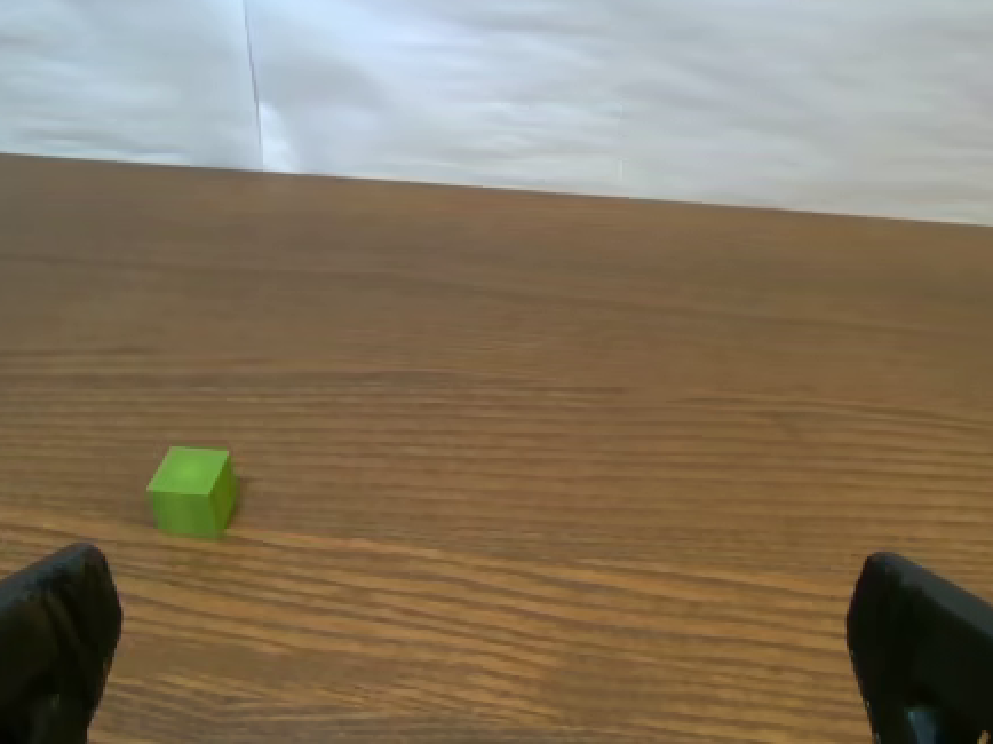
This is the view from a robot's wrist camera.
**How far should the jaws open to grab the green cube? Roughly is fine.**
35 mm

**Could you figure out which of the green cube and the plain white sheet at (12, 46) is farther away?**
the plain white sheet

